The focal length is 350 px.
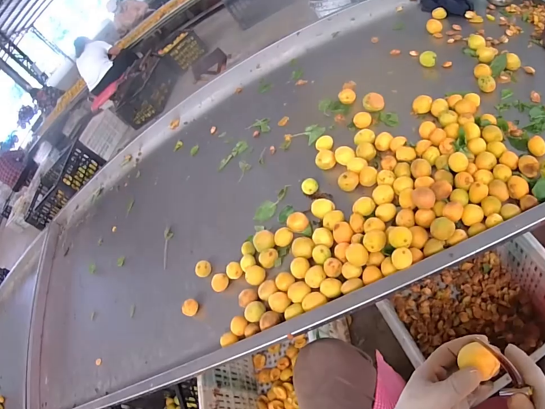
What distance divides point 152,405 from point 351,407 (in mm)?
962

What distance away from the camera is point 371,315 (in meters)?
0.94

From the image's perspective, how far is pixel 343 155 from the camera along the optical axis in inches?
28.49

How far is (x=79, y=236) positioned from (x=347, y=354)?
4.253ft

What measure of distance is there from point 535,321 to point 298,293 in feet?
1.99

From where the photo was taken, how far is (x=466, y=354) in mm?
271

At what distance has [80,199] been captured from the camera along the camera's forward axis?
1.56 metres

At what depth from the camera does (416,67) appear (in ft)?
2.80

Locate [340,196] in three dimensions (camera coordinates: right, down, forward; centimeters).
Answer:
(13.9, -1.7, 71.6)

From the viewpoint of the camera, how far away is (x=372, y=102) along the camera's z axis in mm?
786

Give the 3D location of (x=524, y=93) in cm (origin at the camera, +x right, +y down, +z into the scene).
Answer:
(54.4, -28.7, 61.6)

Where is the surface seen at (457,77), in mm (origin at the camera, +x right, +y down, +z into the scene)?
(441, -346, 755)

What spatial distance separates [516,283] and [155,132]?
4.652ft

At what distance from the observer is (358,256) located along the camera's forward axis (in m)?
0.56

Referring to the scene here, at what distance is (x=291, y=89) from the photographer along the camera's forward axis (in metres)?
1.06

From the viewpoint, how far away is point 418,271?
0.49 meters
